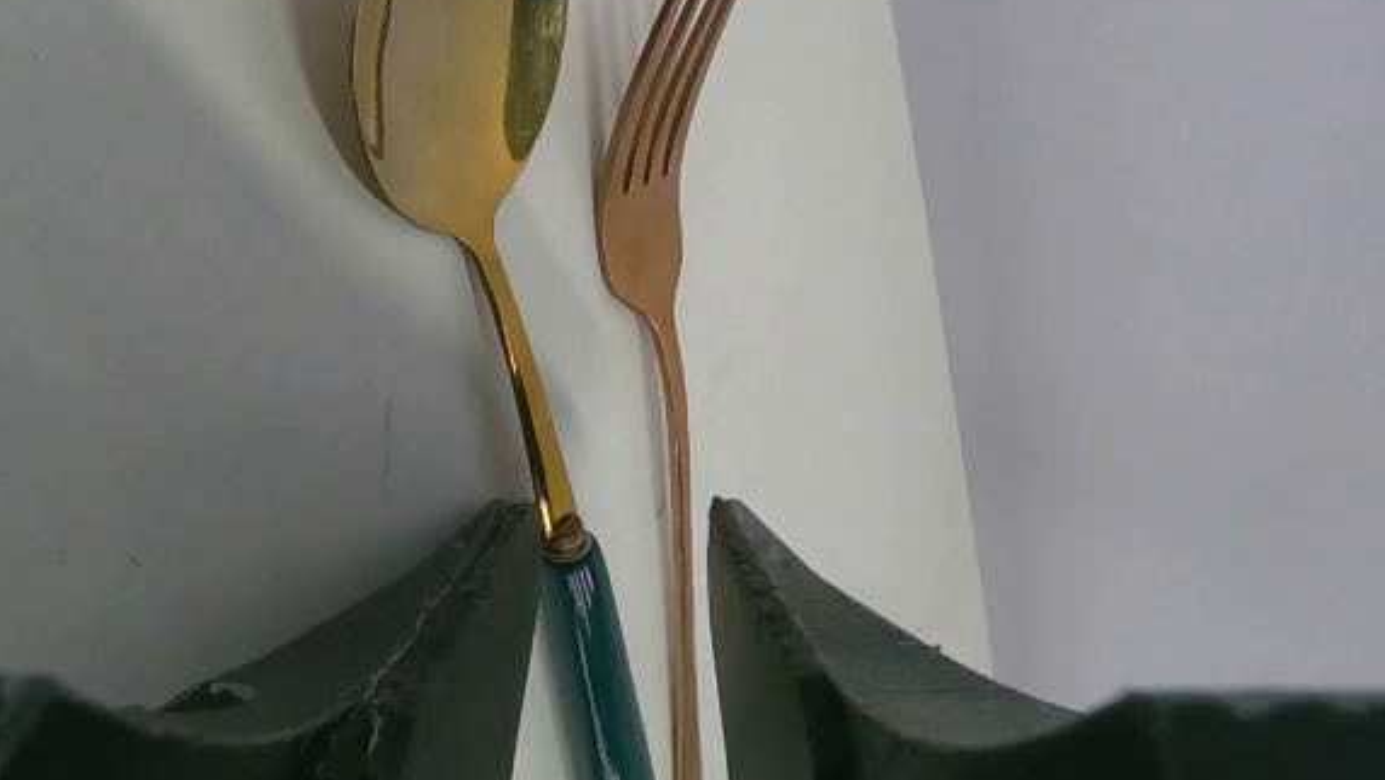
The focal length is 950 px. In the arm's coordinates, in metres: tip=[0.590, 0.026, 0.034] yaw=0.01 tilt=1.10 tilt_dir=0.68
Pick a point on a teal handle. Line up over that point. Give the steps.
Teal handle: at (579, 599)
Where the gripper would land: (566, 504)
Error right in the image ≈ 0.002 m
Error up in the image ≈ -0.017 m
Image right, in the arm's axes = (cos(yaw), sin(yaw)) = (cos(0.01), sin(0.01)) = (1.000, 0.010)
Image up, in the arm's axes = (-sin(yaw), cos(yaw)) = (-0.010, 1.000)
Move = error right × image right + error up × image up = 0.002 × (1.000, 0.010) + (-0.017) × (-0.010, 1.000) = (0.002, -0.017) m
New position = tip + move = (0.590, 0.026) + (0.002, -0.017) = (0.592, 0.009) m
Length of the move = √(0.002² + (-0.017)²) = 0.017 m
Lined up to begin with (within 0.02 m)? 0.017 < 0.02, so yes
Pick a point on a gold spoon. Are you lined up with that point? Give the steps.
Gold spoon: at (461, 3)
Where the gripper would land: (566, 504)
Error right in the image ≈ -0.029 m
Error up in the image ≈ 0.072 m
Image right, in the arm's axes = (cos(yaw), sin(yaw)) = (cos(0.01), sin(0.01)) = (1.000, 0.010)
Image up, in the arm's axes = (-sin(yaw), cos(yaw)) = (-0.010, 1.000)
Move = error right × image right + error up × image up = -0.029 × (1.000, 0.010) + 0.072 × (-0.010, 1.000) = (-0.030, 0.072) m
New position = tip + move = (0.590, 0.026) + (-0.030, 0.072) = (0.560, 0.098) m
Length of the move = √((-0.030)² + 0.072²) = 0.078 m
Lined up (within 0.02 m)? 0.078 ≥ 0.02, so no
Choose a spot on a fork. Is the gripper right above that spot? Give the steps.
Fork: at (640, 248)
Where the gripper would land: (566, 504)
Error right in the image ≈ 0.025 m
Error up in the image ≈ 0.039 m
Image right, in the arm's axes = (cos(yaw), sin(yaw)) = (cos(0.01), sin(0.01)) = (1.000, 0.010)
Image up, in the arm's axes = (-sin(yaw), cos(yaw)) = (-0.010, 1.000)
Move = error right × image right + error up × image up = 0.025 × (1.000, 0.010) + 0.039 × (-0.010, 1.000) = (0.025, 0.039) m
New position = tip + move = (0.590, 0.026) + (0.025, 0.039) = (0.615, 0.065) m
Length of the move = √(0.025² + 0.039²) = 0.046 m
Lined up (within 0.02 m)? 0.046 ≥ 0.02, so no
